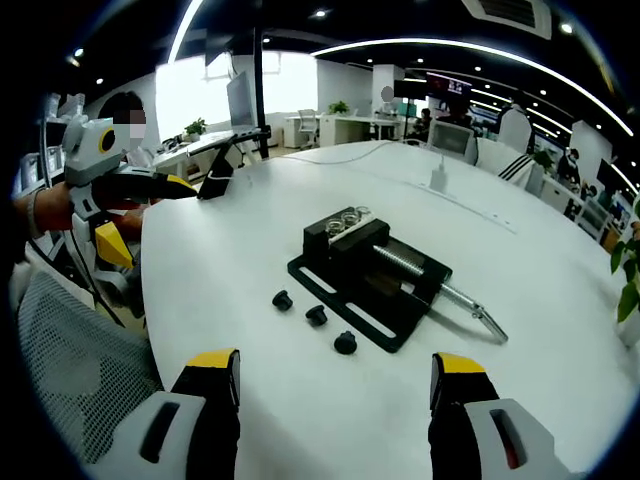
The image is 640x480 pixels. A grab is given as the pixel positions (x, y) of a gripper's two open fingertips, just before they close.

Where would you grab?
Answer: [[322, 341], [368, 347]]

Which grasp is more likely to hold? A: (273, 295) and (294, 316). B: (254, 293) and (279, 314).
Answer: A

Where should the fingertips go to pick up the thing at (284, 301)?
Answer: [[270, 295], [298, 316]]

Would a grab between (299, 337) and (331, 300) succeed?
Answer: Yes

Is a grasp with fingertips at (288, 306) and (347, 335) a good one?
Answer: No

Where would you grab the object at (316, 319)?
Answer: [[310, 306], [322, 336]]

